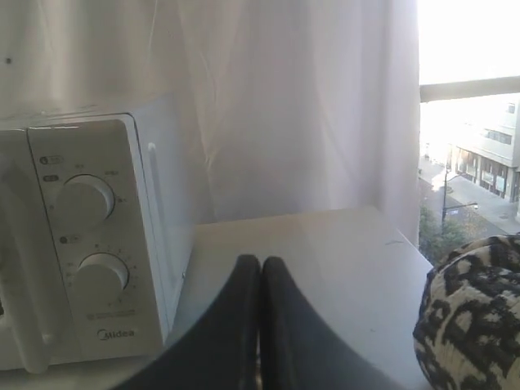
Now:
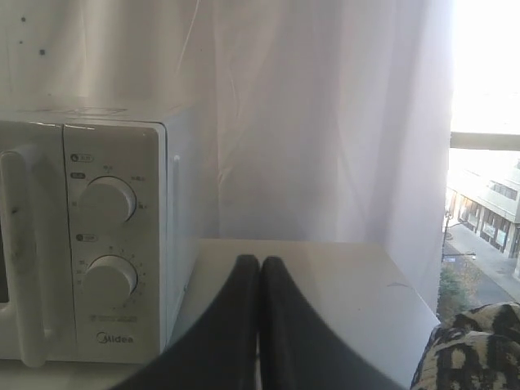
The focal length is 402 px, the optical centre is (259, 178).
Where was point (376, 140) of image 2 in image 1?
[357, 103]
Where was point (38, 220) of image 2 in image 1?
[17, 228]
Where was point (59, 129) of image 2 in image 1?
[23, 133]
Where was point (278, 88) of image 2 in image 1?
[252, 63]
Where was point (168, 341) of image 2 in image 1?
[170, 329]
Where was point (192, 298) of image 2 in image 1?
[192, 284]
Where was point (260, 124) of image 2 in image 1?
[239, 102]
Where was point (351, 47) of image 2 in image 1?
[321, 11]
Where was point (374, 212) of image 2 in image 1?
[364, 176]
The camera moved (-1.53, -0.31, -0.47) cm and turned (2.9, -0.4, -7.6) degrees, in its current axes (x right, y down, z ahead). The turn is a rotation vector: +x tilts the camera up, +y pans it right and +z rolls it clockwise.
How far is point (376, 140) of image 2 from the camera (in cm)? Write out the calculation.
Match in image 1: (357, 103)
Lens distortion: small
With the camera's turn undone = (357, 103) rotated by (-2.9, 0.4, 7.6) degrees = (367, 137)
Shift in x = 367 − 376 = -9 px, too small to triangulate
Depth by eye ≈ 67.2 cm
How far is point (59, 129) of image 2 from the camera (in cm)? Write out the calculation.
Match in image 1: (23, 133)
Lens distortion: small
With the camera's turn undone = (23, 133) rotated by (-2.9, 0.4, 7.6) degrees = (35, 123)
Shift in x = 35 − 59 = -24 px
Pixels from centre = 35 − 259 = -224 px
Depth = (focal length × move right − pixels from centre × move ahead) / shift = (402 × (-1.53) − (-224) × (-0.47)) / (-24) = (-615.06 − 105.28) / (-24) = -720.34 / (-24) = 30.0 cm
